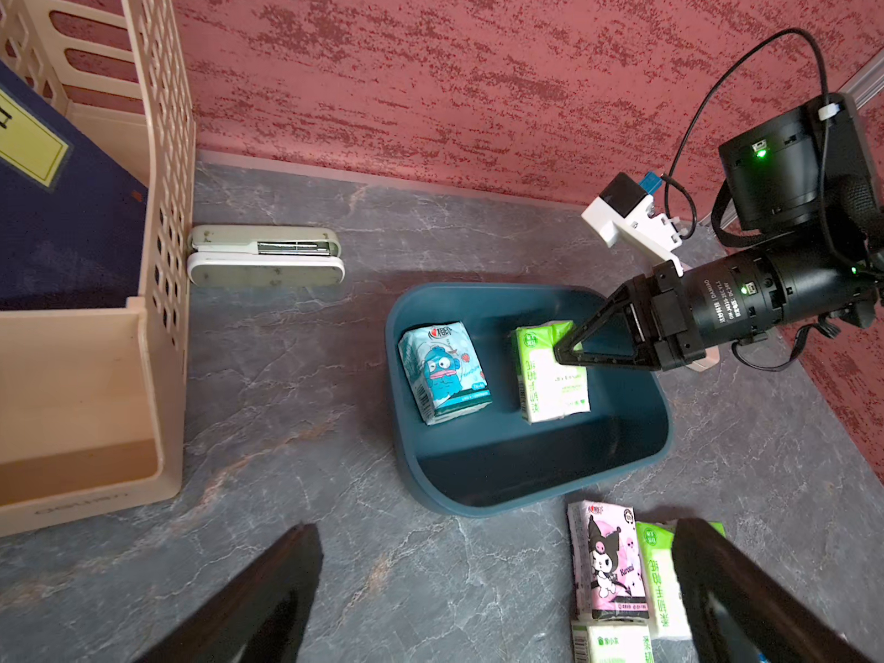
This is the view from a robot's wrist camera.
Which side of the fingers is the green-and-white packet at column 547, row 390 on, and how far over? It comes to 0.041 m right.
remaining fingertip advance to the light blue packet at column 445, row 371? The light blue packet at column 445, row 371 is 0.185 m ahead.
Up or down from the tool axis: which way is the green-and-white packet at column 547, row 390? It's down.
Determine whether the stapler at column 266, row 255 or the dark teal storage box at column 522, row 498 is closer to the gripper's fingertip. That's the dark teal storage box.
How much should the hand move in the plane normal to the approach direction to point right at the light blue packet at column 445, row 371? Shift 0.041 m left and 0.072 m down.
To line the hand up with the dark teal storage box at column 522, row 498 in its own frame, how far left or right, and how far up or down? Shift 0.016 m right and 0.107 m down.
